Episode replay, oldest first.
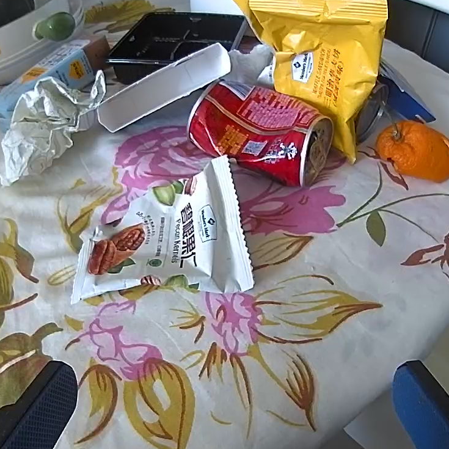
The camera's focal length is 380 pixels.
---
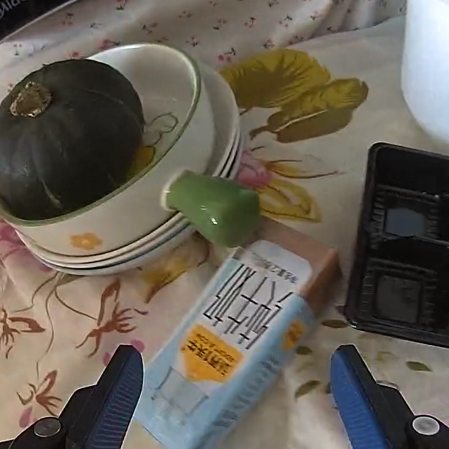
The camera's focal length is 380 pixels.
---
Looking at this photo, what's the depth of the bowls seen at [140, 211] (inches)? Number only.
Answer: 7.6
